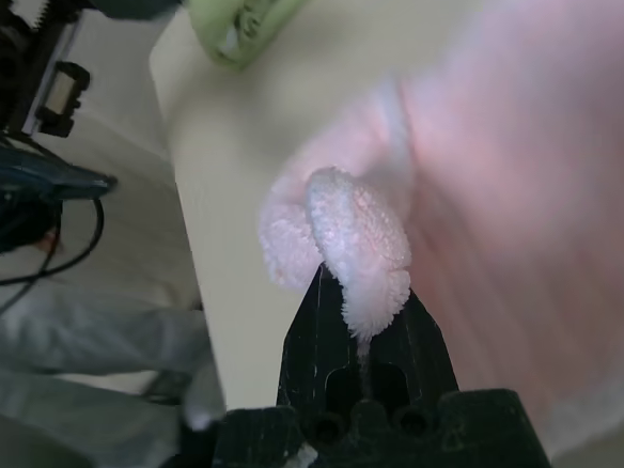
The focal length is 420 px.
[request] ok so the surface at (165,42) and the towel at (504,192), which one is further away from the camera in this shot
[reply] The surface at (165,42)
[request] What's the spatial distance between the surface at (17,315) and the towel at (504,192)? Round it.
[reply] About 75 centimeters
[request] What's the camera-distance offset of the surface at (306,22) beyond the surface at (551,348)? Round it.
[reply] About 19 centimeters
